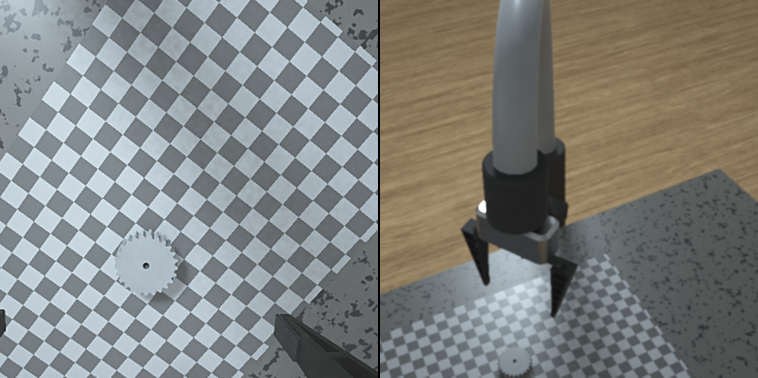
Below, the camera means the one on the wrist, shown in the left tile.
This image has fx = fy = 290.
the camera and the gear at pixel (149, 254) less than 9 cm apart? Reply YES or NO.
NO
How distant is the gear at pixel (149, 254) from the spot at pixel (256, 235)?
About 9.0 cm apart.
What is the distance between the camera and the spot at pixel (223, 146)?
Roughly 23.8 cm.
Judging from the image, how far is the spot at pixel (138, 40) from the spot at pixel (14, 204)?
Just about 16.3 cm.
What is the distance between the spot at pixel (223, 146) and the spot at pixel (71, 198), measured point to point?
approx 13.0 cm
